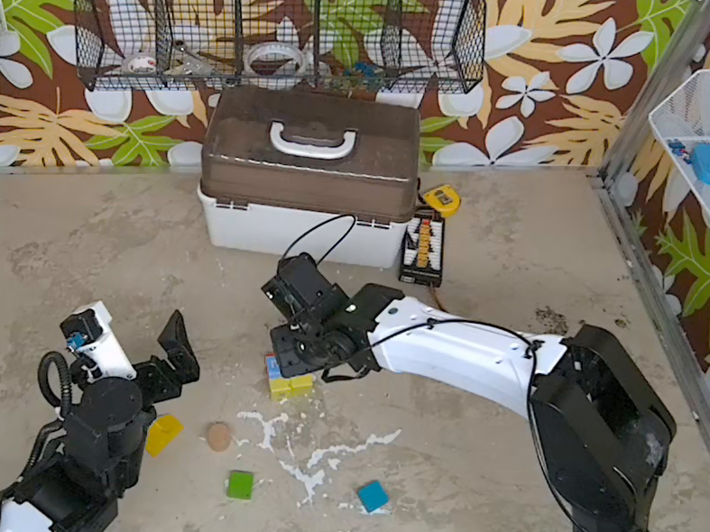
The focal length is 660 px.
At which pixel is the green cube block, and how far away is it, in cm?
(240, 483), 87.1 cm
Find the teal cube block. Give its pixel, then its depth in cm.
(373, 496), 86.3 cm
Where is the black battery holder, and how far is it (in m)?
(423, 244), 1.103 m
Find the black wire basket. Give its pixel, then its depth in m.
(241, 18), 0.985 m
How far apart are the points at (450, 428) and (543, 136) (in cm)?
59.5
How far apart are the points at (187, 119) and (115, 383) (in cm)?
65.7
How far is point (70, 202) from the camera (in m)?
1.191
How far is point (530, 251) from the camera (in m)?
1.124
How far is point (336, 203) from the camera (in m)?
0.965
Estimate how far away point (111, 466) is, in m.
0.635
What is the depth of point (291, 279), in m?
0.718
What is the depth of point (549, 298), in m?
1.060
